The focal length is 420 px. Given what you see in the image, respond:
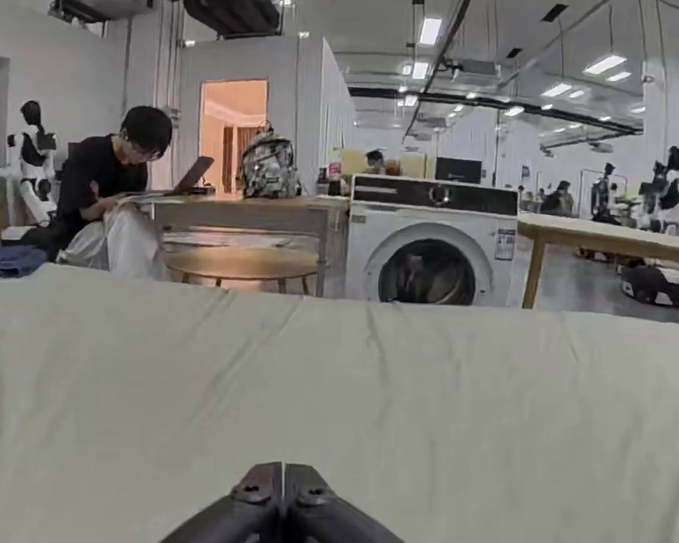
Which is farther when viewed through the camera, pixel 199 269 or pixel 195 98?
pixel 195 98

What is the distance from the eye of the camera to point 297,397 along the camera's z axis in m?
0.481

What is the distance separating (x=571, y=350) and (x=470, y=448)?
1.286 ft

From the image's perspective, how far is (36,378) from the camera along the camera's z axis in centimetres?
42.2

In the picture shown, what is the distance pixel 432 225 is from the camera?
1410 mm

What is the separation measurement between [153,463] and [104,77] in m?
6.824

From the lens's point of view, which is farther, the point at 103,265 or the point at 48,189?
the point at 48,189

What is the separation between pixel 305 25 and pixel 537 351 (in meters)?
8.945

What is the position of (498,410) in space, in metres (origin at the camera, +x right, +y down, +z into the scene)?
(0.200, 0.168, 0.478)

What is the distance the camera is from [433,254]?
1.484 m

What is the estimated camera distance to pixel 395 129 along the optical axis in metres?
8.081

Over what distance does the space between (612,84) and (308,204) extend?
348.13 inches

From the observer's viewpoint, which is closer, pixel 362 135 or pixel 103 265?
pixel 103 265

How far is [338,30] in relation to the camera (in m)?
7.782

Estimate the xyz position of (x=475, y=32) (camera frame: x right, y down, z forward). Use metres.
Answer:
(3.000, -4.996, 7.652)

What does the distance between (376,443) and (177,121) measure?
276.37 inches

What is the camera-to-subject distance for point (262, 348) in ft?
2.028

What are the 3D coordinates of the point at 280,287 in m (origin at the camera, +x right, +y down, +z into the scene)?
(-0.247, 0.067, 1.728)

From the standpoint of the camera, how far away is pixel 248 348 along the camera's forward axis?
61.3cm

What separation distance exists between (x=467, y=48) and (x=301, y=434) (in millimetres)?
9302

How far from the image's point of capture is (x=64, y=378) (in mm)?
440

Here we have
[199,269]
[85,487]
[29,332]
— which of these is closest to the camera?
[85,487]

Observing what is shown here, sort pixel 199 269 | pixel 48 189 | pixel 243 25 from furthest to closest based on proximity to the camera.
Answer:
1. pixel 243 25
2. pixel 48 189
3. pixel 199 269
